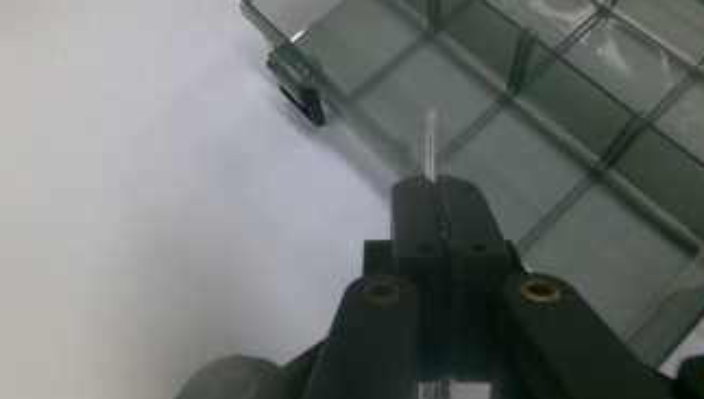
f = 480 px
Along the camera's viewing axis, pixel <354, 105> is 16.9 cm out.
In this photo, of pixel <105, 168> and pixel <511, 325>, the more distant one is pixel <105, 168>.
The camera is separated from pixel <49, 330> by 20.6 cm.
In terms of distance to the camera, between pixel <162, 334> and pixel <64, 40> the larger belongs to pixel <64, 40>.
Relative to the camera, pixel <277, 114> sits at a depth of 21.7 cm.
